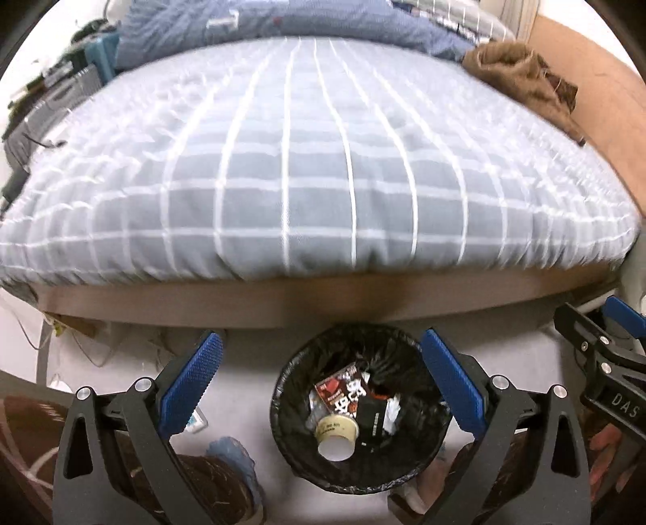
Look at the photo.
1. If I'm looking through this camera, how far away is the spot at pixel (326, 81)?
11.1 in
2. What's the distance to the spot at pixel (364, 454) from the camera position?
14.7 in
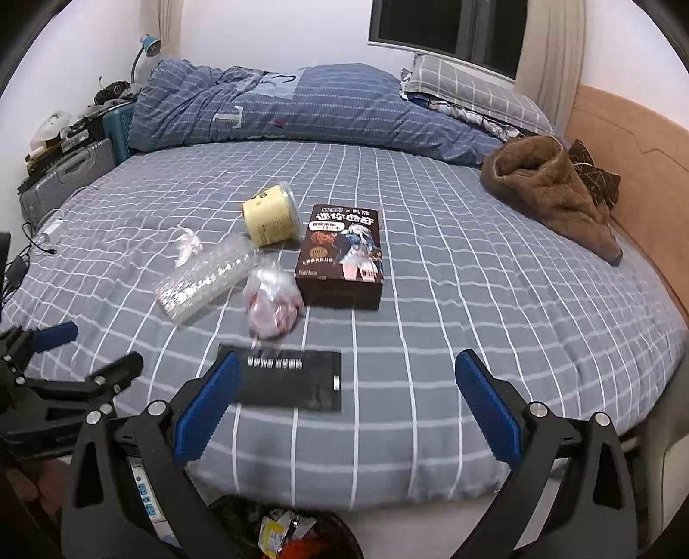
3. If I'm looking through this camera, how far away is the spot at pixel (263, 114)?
29.4 in
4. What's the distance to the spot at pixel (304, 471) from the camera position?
6.6 in
